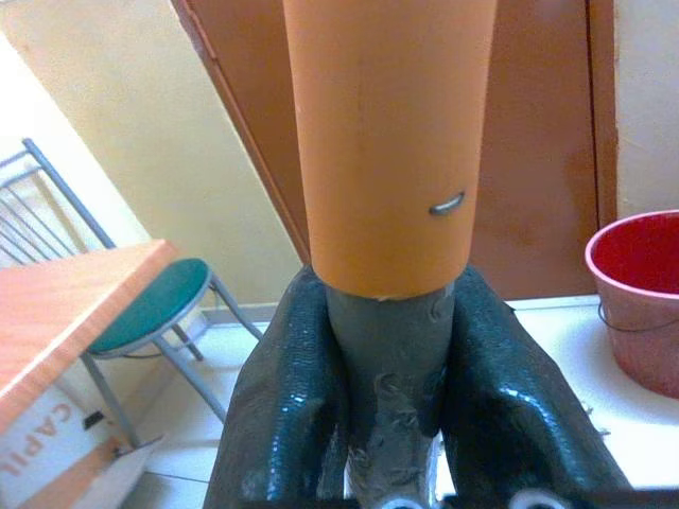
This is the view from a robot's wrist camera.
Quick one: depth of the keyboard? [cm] Not found.
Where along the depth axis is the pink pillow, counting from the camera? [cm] No pink pillow visible.
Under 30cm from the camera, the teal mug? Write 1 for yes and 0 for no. No teal mug in this image.
